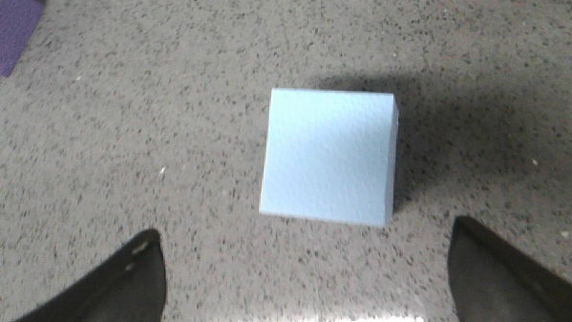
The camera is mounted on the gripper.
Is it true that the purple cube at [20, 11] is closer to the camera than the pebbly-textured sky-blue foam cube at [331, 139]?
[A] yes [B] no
B
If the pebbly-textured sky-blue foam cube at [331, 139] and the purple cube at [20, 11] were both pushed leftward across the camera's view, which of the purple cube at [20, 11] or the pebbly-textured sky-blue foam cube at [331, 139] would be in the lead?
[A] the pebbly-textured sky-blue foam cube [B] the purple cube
B
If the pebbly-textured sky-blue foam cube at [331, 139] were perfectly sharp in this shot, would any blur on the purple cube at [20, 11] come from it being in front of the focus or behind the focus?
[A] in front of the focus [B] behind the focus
B
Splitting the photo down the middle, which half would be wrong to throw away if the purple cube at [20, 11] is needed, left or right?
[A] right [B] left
B
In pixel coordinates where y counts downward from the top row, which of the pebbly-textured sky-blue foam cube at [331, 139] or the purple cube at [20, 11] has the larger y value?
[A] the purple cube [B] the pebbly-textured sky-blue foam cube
B
